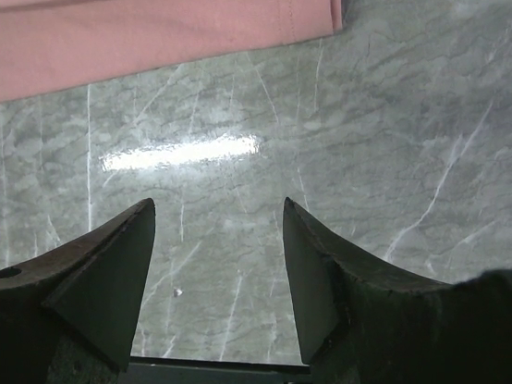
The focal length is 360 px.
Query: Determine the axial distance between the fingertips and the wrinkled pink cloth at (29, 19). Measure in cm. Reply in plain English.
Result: Roughly 14.0 cm.
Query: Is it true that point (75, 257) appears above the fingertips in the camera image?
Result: No.
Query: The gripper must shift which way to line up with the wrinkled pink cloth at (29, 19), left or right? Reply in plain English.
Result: Easy: left.
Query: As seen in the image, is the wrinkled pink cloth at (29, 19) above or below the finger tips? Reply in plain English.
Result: The wrinkled pink cloth at (29, 19) appears above the finger tips in the image.
